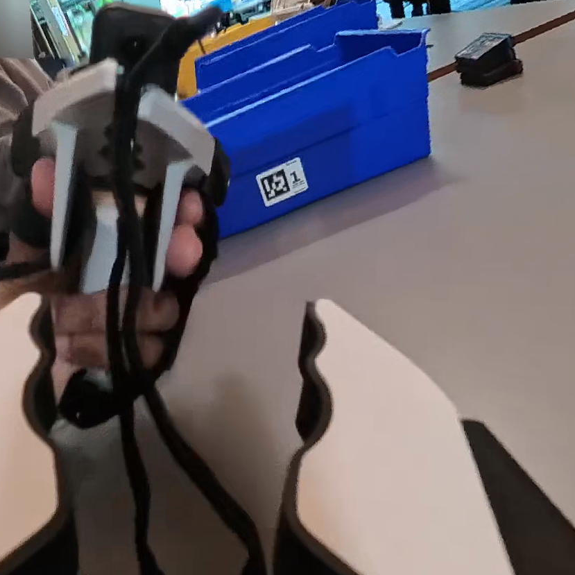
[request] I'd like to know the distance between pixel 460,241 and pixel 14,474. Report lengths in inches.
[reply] 13.9 in
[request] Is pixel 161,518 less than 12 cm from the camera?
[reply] no
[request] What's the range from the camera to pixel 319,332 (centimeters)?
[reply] 12.2 cm
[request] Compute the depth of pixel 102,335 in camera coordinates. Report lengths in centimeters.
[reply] 22.4 cm
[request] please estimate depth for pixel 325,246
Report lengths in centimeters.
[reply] 44.3 cm
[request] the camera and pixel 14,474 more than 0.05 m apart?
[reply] yes
